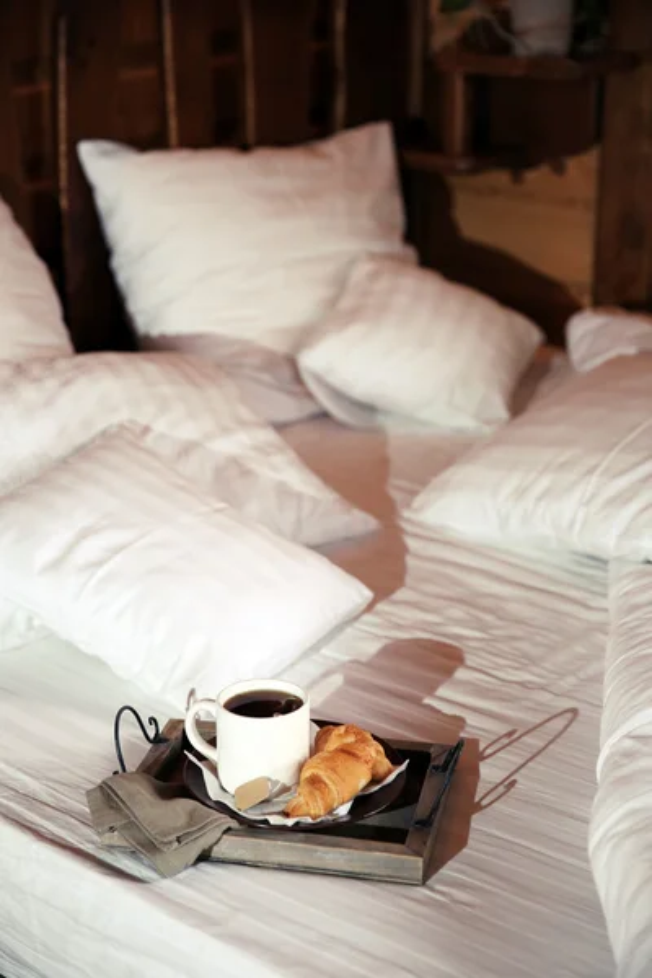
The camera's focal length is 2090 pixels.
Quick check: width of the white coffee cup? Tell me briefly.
The white coffee cup is roughly 0.13m across.
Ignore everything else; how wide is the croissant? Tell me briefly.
Edge to edge, the croissant spans 0.07m.
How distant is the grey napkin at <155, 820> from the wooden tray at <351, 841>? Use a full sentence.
Measured point to point, the wooden tray at <351, 841> and the grey napkin at <155, 820> are 0.20m apart.
